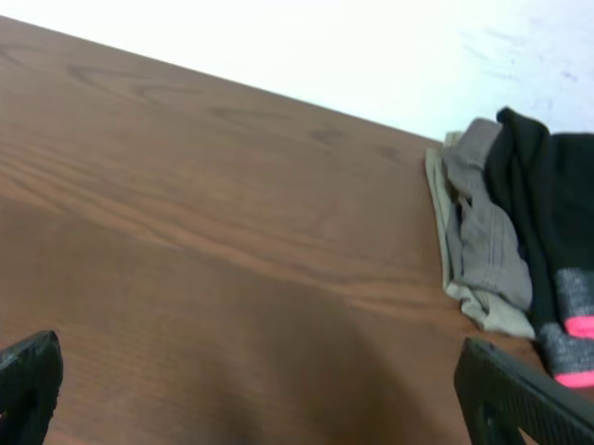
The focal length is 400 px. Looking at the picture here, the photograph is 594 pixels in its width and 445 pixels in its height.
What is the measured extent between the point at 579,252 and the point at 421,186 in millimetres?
189

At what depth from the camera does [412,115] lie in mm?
586

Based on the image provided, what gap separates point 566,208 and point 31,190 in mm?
471

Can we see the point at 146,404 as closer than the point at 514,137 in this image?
Yes

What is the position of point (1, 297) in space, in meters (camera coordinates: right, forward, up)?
(-0.198, 0.251, -0.051)

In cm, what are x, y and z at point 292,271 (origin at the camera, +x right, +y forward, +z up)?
(-0.4, 33.8, -4.1)

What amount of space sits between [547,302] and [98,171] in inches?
15.77

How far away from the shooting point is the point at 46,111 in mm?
417

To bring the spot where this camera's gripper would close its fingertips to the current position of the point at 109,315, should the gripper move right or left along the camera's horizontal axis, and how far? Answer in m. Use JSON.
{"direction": "left", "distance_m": 0.119}

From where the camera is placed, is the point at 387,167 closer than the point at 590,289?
No

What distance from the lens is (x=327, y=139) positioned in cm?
52.3

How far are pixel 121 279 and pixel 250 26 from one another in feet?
1.331

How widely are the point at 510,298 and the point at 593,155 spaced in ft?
0.686

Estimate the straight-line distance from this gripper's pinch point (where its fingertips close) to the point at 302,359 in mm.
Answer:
196

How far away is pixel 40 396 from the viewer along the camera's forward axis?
8.2cm

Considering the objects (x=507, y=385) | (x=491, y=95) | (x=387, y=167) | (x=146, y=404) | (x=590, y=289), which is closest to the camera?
(x=507, y=385)

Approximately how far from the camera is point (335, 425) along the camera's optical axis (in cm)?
25.3

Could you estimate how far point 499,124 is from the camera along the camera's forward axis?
1.466 ft

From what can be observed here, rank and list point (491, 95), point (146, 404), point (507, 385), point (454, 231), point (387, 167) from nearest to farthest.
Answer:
point (507, 385) < point (146, 404) < point (454, 231) < point (387, 167) < point (491, 95)

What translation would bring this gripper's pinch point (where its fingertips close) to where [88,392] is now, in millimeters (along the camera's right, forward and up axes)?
(-113, 130, -66)

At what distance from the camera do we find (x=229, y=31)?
1.794ft

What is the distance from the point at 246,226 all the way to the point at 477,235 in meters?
0.204

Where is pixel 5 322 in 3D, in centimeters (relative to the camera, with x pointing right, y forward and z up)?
(-18.7, 23.9, -6.4)

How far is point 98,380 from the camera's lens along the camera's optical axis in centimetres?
23.1

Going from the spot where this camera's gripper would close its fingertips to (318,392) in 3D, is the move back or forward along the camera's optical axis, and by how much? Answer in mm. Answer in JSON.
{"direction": "forward", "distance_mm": 171}

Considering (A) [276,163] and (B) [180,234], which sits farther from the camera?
(A) [276,163]

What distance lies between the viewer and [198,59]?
57.7 centimetres
